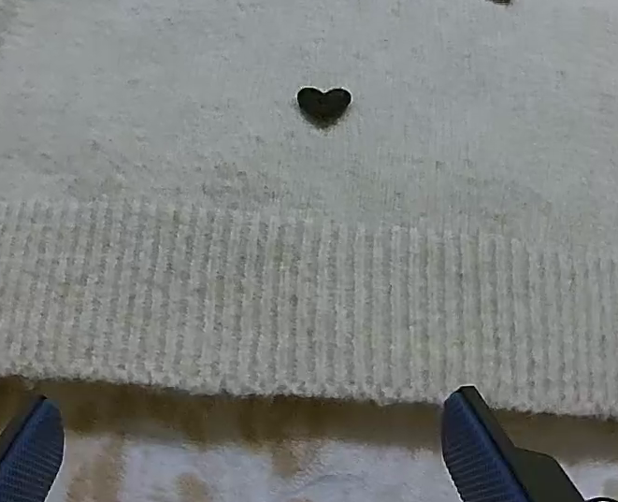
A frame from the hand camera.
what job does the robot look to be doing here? handling clothing, probably folding it
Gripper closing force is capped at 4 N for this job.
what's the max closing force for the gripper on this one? The closing force is capped at 4 N.
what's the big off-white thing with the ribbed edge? a knit garment, likely a sweater
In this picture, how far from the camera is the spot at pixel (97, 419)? Looks like 156 mm.
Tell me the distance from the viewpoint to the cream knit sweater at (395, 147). Depth: 199 mm.
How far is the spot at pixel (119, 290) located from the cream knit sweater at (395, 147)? 105 mm
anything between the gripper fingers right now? no, nothing
